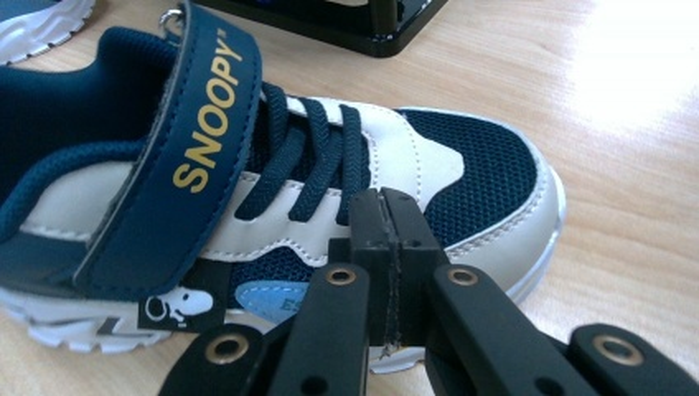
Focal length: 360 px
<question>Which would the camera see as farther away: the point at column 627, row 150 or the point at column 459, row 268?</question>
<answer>point at column 627, row 150</answer>
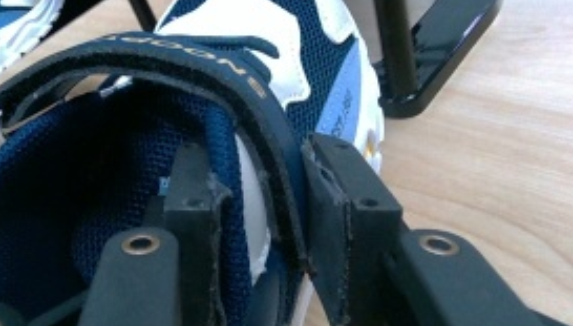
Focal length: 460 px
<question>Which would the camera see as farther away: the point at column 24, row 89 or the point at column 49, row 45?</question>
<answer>point at column 49, row 45</answer>
